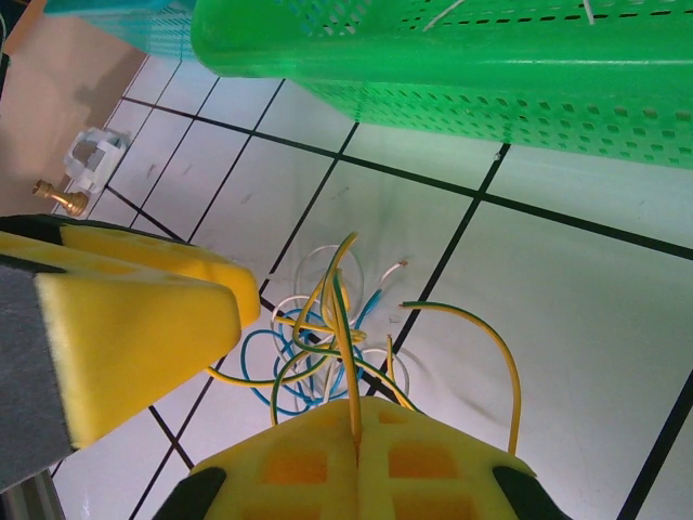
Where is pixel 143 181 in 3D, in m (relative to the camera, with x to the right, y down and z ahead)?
(-0.194, -0.079, 0.407)

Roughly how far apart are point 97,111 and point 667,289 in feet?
2.156

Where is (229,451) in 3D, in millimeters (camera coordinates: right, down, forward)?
(-19, 30, 69)

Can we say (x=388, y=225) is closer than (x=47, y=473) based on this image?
Yes

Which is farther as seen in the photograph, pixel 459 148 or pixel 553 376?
pixel 459 148

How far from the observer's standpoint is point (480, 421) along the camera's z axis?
0.165 m

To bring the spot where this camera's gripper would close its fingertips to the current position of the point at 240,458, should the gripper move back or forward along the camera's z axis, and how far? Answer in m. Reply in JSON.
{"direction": "back", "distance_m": 0.027}

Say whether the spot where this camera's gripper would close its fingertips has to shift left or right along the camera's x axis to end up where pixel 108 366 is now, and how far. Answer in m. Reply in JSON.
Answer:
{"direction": "left", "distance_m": 0.047}

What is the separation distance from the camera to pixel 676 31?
77mm

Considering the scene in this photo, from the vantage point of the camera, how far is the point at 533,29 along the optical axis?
0.095 meters

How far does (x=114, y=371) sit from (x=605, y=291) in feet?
0.524

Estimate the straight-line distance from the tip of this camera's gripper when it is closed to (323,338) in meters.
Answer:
0.125

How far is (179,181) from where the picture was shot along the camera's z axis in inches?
14.47

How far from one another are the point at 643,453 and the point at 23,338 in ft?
0.556

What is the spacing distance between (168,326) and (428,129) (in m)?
0.167

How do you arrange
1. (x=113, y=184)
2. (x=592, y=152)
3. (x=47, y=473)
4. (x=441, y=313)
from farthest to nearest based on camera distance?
(x=113, y=184) → (x=47, y=473) → (x=441, y=313) → (x=592, y=152)

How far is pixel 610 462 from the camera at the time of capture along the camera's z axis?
13.8 cm

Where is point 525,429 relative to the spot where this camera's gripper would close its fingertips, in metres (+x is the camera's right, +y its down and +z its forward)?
(0.064, 0.026, 0.062)

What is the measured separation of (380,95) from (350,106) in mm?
43

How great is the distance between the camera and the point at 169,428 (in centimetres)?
26.3

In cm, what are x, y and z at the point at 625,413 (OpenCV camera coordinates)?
(9.3, 4.9, 14.1)

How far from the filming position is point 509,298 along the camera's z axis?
176 millimetres

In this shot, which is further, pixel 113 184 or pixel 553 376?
pixel 113 184

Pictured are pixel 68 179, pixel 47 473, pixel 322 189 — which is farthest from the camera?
pixel 68 179

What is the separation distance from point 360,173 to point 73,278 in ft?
0.619

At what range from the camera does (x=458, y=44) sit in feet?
0.342

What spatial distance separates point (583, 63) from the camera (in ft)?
0.282
